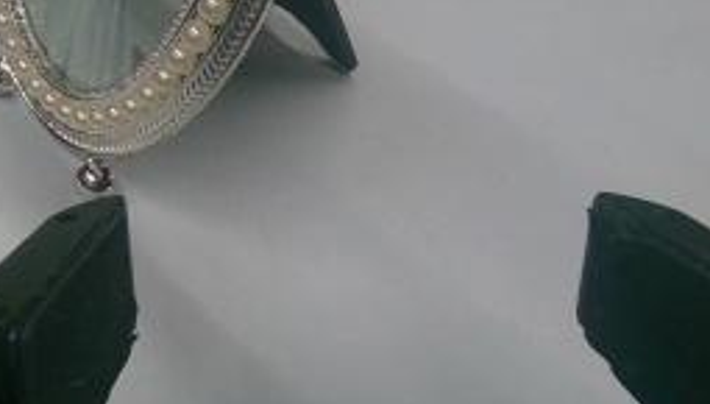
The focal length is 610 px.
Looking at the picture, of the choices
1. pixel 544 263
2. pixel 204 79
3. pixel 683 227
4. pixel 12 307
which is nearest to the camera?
pixel 12 307

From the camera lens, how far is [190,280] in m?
0.165

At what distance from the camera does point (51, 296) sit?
0.066 metres

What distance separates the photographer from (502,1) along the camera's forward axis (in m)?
0.291

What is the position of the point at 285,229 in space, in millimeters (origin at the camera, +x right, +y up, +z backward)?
(-21, -8, -183)

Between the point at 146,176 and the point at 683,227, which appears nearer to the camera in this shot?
the point at 683,227

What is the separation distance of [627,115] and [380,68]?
0.104 m

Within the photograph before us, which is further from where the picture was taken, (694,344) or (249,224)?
(249,224)

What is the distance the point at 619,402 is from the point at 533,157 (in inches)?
3.55

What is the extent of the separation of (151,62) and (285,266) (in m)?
0.068

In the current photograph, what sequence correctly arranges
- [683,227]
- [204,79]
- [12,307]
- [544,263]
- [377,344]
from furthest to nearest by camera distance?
[544,263], [377,344], [204,79], [683,227], [12,307]

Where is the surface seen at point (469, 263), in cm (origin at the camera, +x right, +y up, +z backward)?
(3.5, -1.9, -19.1)

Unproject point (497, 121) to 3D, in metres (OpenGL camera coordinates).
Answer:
(0.054, 0.031, -0.236)

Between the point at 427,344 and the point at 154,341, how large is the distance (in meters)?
0.074

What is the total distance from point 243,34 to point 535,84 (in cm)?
16.5

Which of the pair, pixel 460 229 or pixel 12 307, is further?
pixel 460 229

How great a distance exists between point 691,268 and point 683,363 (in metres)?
0.012

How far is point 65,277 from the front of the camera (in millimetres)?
70

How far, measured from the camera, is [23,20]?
0.169m

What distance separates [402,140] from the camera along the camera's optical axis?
0.218 meters

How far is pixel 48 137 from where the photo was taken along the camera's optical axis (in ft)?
0.600

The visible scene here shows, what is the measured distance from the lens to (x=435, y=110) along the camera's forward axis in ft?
0.764

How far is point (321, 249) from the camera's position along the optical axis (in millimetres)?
182
